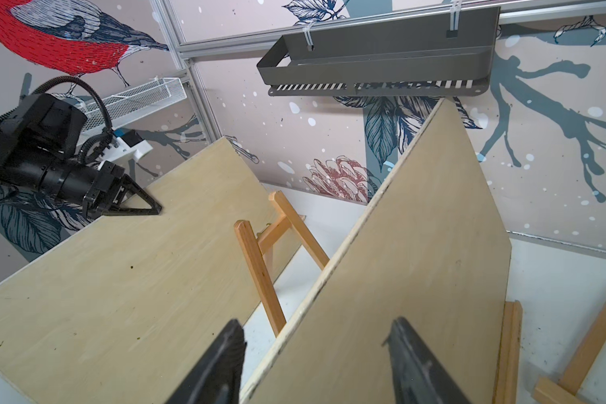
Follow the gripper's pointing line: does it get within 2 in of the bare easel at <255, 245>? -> no
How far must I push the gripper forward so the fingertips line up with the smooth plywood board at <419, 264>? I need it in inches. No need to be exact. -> around 6 in
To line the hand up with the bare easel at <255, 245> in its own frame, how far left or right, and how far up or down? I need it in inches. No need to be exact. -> left: 3 in; down: 5 in
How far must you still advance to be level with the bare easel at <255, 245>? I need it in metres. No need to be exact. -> around 0.19 m
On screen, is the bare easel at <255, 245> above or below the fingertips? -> above
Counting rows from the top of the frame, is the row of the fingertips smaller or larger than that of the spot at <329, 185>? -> larger
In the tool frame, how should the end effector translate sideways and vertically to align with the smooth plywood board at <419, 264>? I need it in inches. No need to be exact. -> right: 4 in; down: 4 in
